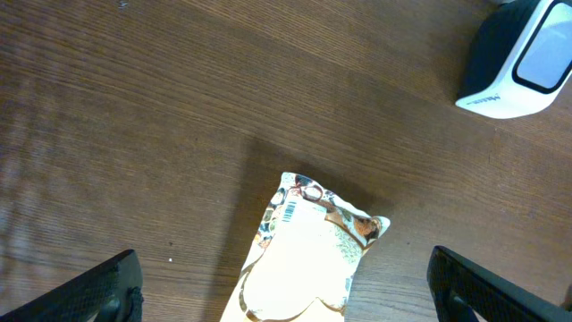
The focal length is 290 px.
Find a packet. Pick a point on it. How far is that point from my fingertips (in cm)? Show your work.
Where the fingertips would meet: at (284, 264), depth ≈ 9.5 cm
Packet: at (316, 233), depth ≈ 30.7 cm
Ahead = object depth - fingertip depth = 30.7 - 9.5 = 21.2 cm
Right of the fingertips ≈ 3.2 cm
Down from the fingertips ≈ 4.3 cm
Straight-line distance = √(ahead² + right² + down²) = √(21.2² + 3.2² + 4.3²) = 21.9 cm
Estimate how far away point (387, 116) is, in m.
0.343
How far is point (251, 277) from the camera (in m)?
0.291
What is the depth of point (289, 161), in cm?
31.4
